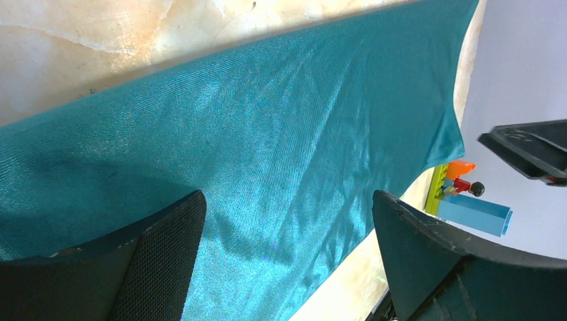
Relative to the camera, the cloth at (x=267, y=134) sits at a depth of 177 millimetres.
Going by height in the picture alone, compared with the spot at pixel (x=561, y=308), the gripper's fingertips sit higher.
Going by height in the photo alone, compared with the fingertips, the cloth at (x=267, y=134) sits higher.
